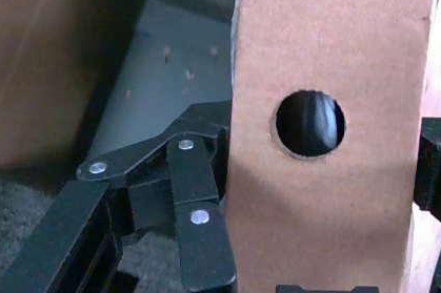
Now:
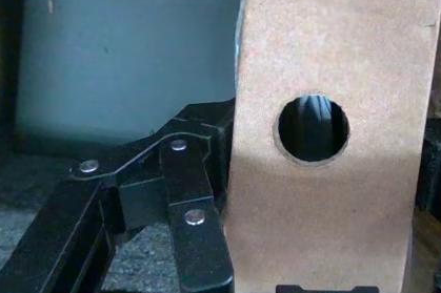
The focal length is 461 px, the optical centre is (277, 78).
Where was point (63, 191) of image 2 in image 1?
on the gripper
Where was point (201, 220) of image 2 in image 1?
on the gripper
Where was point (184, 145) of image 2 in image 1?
on the gripper
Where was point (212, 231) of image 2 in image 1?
on the gripper
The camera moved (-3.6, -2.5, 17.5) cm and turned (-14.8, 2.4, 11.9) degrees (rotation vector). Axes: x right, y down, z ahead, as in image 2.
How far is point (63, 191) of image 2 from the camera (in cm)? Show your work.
In image 1: it moves with the camera, so can't triangulate
Depth by eye ≈ 9.8 cm
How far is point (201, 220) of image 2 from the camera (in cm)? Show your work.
In image 1: it moves with the camera, so can't triangulate
Depth by eye ≈ 8.8 cm
